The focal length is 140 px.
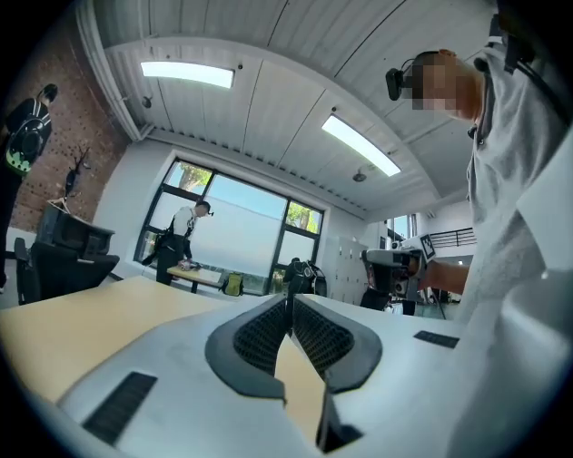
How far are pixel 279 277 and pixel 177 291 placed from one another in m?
2.110

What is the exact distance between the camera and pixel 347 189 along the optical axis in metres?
2.648

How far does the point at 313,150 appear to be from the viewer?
6.249 ft

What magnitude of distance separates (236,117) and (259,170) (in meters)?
1.004

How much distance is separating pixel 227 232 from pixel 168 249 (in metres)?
1.157

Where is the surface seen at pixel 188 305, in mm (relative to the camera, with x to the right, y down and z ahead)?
(-570, 444, 641)

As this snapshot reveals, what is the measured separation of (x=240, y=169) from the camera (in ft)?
7.806

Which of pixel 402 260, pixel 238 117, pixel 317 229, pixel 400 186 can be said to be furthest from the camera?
pixel 317 229

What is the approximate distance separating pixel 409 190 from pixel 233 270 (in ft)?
12.096

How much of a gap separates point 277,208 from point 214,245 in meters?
1.464

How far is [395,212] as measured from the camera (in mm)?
2531

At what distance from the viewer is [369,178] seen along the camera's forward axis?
2142 mm

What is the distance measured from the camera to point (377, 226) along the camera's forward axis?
360.5cm

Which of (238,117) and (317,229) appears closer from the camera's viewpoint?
(238,117)

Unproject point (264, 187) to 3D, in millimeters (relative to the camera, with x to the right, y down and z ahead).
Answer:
(-461, -882, 2798)

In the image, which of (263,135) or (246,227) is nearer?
(263,135)

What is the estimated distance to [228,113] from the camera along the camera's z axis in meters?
1.499

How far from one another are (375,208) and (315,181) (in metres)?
1.722

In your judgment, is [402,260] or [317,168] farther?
[317,168]

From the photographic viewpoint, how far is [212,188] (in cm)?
246.1

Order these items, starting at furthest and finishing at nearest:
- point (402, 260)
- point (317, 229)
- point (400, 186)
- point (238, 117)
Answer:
point (317, 229) → point (400, 186) → point (238, 117) → point (402, 260)

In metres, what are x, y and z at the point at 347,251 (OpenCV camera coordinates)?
(1.162, 0.438, 2.470)

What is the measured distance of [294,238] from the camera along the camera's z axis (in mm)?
2925
